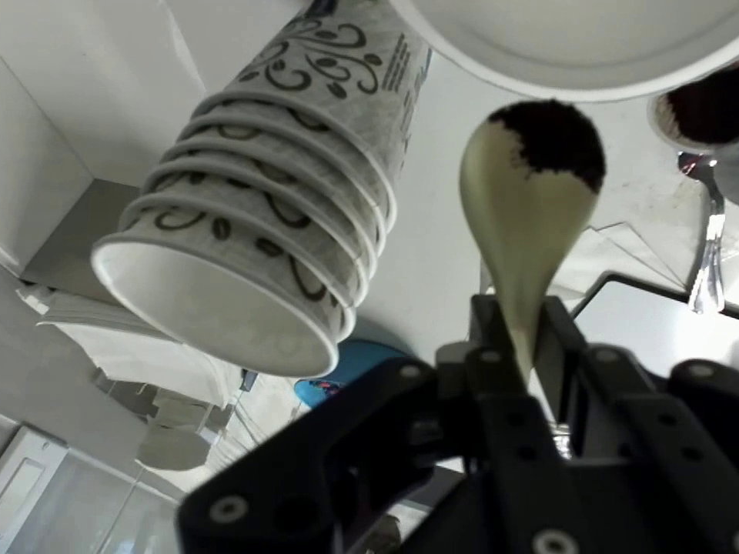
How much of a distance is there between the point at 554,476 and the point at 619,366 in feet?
0.163

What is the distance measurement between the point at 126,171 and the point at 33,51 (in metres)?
0.114

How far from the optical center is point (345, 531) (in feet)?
0.307

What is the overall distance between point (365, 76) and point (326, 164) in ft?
0.156

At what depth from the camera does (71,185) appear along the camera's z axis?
502 mm

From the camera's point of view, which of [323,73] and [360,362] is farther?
[360,362]

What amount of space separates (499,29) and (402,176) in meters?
0.163

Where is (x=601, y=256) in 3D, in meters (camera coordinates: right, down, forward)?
(0.159, -0.014, 0.376)

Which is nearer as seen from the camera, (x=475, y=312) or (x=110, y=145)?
(x=475, y=312)

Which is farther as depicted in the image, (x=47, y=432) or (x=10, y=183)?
(x=47, y=432)

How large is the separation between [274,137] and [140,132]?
0.977 feet

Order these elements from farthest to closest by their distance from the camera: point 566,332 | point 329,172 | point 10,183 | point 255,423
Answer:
point 255,423
point 10,183
point 329,172
point 566,332

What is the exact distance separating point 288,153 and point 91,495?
2.008 feet

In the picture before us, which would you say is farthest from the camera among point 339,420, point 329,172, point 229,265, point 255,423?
point 255,423

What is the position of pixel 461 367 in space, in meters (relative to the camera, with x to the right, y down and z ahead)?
(0.021, 0.021, 0.130)

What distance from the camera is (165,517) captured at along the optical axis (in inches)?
31.30

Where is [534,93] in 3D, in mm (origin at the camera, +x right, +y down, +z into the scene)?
(67, -75, 225)

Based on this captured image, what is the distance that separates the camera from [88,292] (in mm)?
462

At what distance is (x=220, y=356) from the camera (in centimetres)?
23.9

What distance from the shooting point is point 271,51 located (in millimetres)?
224

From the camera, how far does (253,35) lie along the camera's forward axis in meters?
0.325

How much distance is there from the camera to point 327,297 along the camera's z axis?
0.612 ft

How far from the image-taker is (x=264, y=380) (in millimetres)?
755
